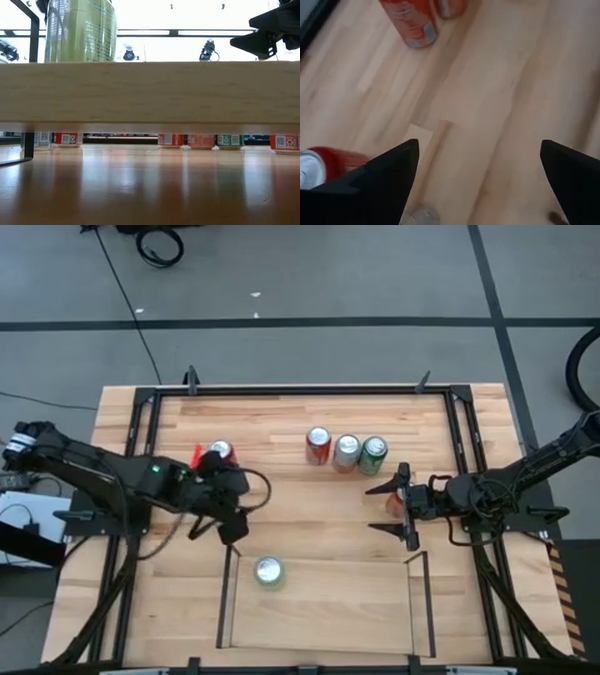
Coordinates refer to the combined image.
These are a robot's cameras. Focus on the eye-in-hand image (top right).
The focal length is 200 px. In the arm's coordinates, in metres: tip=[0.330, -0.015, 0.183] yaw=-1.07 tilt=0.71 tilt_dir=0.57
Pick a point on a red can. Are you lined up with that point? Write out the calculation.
Red can: at (306, 166)
Spot straight below the gripper: (479, 174)
Offset right in the image ≈ -0.158 m
Offset up in the image ≈ 0.000 m
Image right, in the arm's axes = (cos(yaw), sin(yaw)) = (cos(-1.07), sin(-1.07)) = (0.480, -0.877)
Image up, in the arm's axes = (-sin(yaw), cos(yaw)) = (0.877, 0.480)
Move = offset right × image right + offset up × image up = -0.158 × (0.480, -0.877) + 0.000 × (0.877, 0.480) = (-0.076, 0.139) m
Goal = tip + move = (0.330, -0.015) + (-0.076, 0.139) = (0.254, 0.124) m
Distance to move = √((-0.076)² + 0.139²) = 0.158 m
Lined up (within 0.02 m)? 0.158 ≥ 0.02, so no
